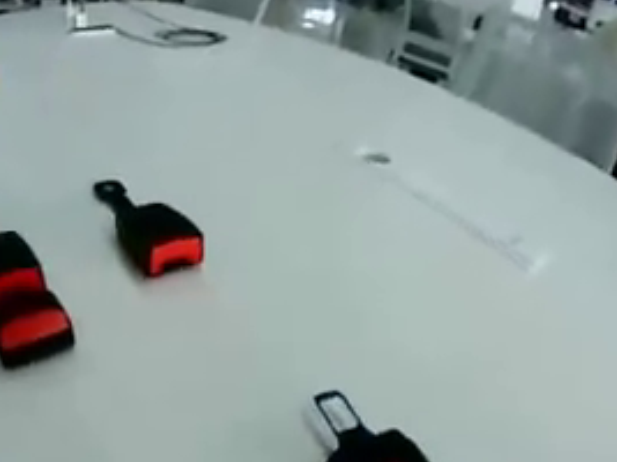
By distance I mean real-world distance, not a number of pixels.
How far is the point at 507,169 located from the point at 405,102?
279 mm

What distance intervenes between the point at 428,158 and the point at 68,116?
503 millimetres

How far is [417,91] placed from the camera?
1056 mm

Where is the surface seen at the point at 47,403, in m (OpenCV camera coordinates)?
(-0.145, 0.098, 0.236)

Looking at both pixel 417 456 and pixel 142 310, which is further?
pixel 142 310

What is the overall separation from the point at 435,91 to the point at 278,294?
88.7cm

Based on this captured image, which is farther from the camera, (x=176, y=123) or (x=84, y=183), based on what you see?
(x=176, y=123)

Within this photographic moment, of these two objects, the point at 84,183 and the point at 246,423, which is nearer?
the point at 246,423

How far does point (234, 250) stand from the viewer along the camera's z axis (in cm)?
39.8

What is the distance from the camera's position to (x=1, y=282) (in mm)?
271

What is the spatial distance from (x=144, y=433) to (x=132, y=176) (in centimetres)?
30.5

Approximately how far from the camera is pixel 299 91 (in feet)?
2.77

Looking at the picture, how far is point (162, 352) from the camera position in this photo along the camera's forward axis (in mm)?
290

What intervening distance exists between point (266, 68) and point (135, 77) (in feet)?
0.95

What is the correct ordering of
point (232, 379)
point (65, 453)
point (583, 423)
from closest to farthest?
point (65, 453)
point (232, 379)
point (583, 423)

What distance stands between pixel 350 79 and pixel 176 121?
49.3 centimetres

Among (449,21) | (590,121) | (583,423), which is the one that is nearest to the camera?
(583,423)

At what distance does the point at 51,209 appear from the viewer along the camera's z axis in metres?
0.40

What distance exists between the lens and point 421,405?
30.0 cm

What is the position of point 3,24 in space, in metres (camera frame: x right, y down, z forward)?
(-0.889, -0.673, 1.196)

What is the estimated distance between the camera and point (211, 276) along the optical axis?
0.36 metres

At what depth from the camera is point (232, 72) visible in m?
0.88

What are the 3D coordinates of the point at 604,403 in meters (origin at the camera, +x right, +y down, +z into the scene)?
(0.256, 0.130, 0.337)
